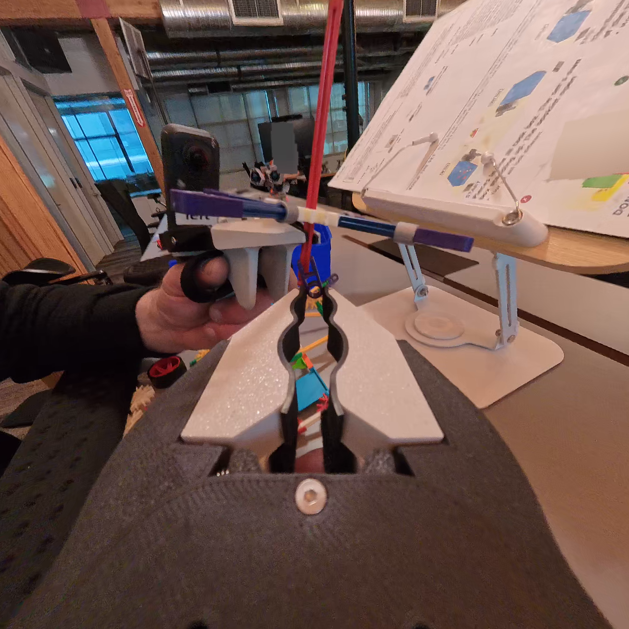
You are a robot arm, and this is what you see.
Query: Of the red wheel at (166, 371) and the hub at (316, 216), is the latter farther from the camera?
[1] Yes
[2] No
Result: [2]
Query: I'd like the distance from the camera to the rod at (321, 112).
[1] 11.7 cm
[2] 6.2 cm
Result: [1]
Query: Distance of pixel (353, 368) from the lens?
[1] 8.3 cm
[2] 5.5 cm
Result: [1]
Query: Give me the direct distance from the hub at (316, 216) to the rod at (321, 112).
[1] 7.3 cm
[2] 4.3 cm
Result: [2]
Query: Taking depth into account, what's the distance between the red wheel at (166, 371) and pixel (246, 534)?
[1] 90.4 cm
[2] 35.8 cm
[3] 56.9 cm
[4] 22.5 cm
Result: [2]
